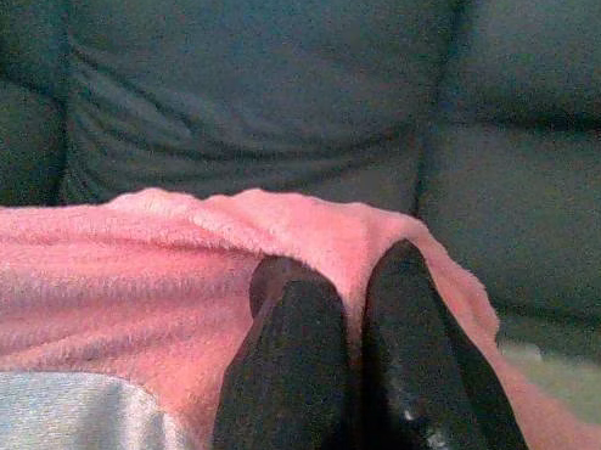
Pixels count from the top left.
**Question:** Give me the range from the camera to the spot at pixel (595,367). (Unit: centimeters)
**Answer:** It's 41.2cm away.

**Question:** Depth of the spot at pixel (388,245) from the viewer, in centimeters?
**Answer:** Maybe 8.8cm.

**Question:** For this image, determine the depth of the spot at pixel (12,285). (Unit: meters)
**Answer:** About 0.108m.

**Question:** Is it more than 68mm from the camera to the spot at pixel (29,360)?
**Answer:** Yes.

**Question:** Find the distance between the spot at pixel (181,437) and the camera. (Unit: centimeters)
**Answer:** Approximately 8.3cm.

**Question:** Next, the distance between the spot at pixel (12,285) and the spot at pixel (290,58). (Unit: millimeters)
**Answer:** It comes to 502mm.

